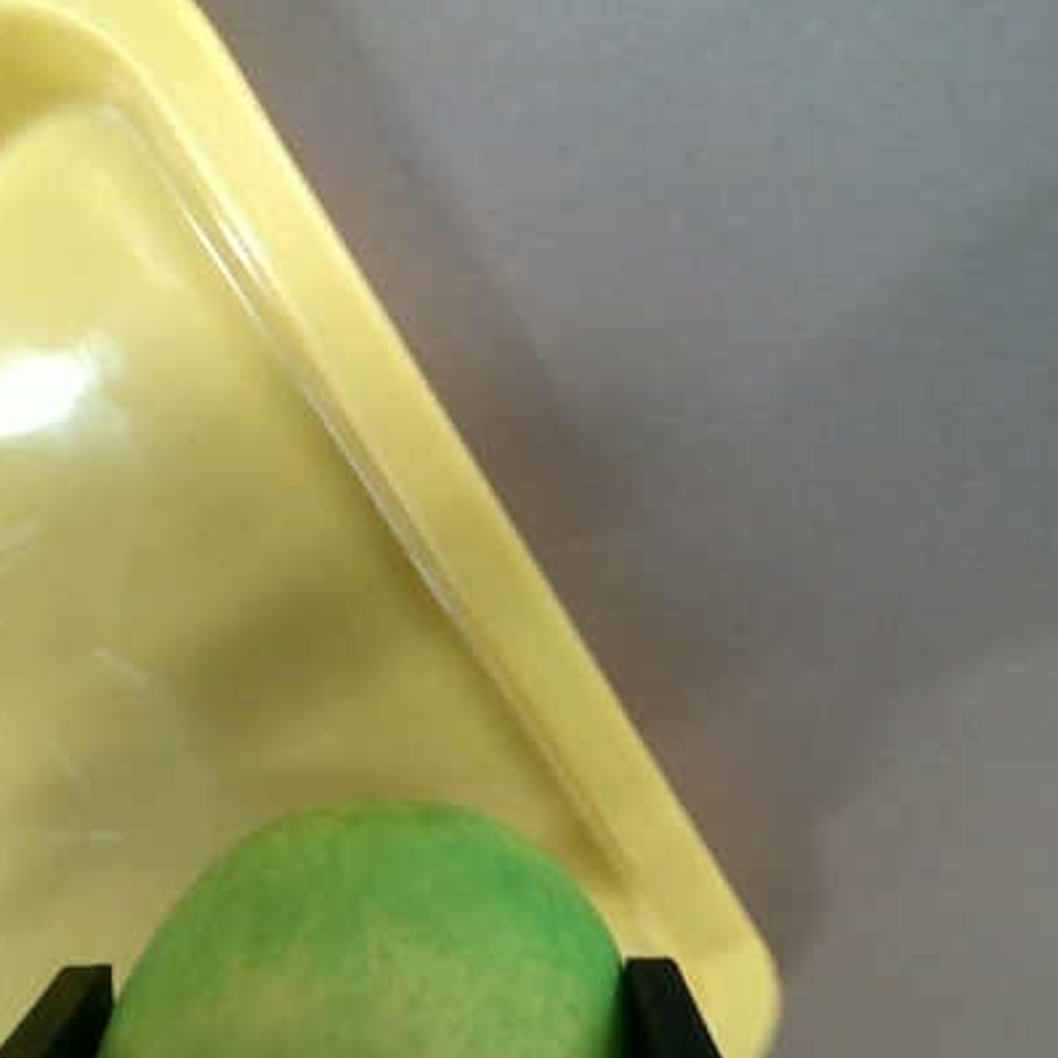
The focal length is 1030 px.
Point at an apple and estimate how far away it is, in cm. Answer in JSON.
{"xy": [354, 1043], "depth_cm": 11.6}
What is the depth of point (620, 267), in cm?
18.7
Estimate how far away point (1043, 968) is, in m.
0.244
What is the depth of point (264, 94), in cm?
17.8
